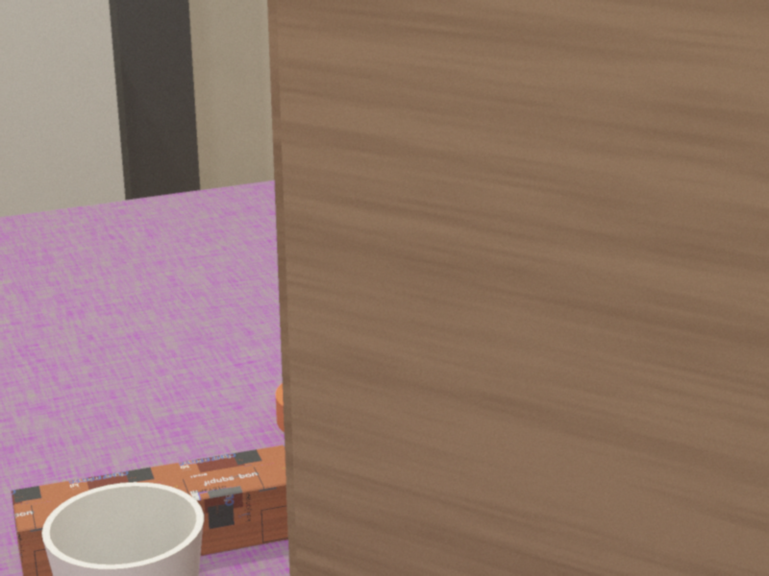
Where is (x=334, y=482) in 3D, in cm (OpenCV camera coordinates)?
(-2.1, 8.2, 58.4)

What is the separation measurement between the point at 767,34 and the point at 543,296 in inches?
4.94

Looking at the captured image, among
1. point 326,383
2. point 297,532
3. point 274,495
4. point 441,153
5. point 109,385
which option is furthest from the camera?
point 109,385

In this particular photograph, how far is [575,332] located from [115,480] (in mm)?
339

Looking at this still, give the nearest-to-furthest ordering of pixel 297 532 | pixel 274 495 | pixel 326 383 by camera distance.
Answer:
pixel 326 383 < pixel 297 532 < pixel 274 495

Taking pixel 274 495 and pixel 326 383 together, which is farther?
pixel 274 495

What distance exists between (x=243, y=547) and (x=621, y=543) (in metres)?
0.286

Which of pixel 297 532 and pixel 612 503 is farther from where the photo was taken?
pixel 297 532

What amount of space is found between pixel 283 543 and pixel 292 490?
0.531 ft

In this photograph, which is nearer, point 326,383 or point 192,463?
point 326,383

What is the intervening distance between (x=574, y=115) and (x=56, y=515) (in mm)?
312

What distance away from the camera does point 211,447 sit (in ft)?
2.801

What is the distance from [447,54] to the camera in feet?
1.598

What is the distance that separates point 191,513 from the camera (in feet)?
2.087

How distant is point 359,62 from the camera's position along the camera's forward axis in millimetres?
506

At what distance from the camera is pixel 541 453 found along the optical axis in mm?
526

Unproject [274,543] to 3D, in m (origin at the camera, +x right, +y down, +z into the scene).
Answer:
(-0.060, 0.140, 0.755)

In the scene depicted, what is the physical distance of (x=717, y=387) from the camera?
47.9 centimetres

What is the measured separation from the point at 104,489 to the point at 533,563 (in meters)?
0.217

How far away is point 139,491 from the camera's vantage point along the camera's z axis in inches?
25.67

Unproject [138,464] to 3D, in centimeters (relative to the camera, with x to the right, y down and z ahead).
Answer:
(-14.9, 10.7, 83.6)

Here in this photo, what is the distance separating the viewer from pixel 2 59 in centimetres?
212.9

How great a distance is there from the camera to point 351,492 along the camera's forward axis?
581 mm
